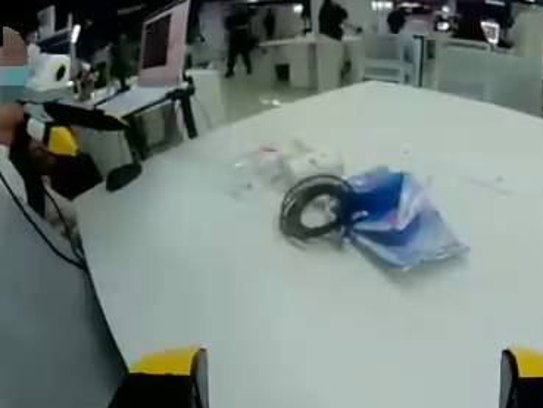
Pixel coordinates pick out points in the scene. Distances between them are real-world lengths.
The estimated distance from pixel (222, 43) to pixel (367, 100) is five thousand thirty-one millimetres.
From the look of it, pixel (222, 43) is five thousand ninety-three millimetres from the camera.
The estimated depth of pixel (323, 21) from the camera is three thousand three hundred seventy-two millimetres.
Of the pair pixel (115, 40) and pixel (158, 205), the one farther out is pixel (115, 40).
From the lens, pixel (367, 100) is about nine hundred forty-two millimetres away.
